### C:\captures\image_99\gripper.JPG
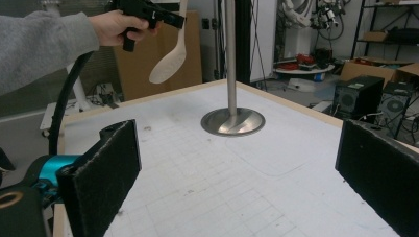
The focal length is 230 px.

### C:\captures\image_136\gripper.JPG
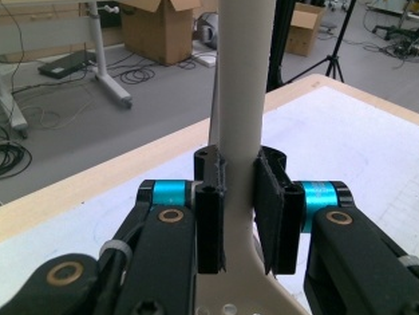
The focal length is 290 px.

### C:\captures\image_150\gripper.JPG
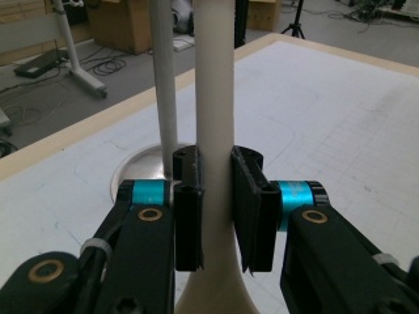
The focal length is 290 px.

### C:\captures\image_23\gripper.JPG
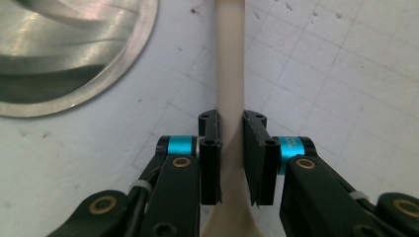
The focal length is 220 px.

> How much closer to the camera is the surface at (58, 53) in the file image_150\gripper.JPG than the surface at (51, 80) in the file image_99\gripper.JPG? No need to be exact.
0.5 m
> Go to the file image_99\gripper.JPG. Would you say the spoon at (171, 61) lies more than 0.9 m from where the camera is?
Nope
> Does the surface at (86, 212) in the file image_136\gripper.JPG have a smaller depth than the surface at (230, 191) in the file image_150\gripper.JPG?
Nope
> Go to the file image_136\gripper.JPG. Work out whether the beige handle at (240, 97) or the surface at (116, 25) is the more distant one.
The surface at (116, 25)
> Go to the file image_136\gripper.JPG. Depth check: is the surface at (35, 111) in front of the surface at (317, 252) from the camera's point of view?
Nope
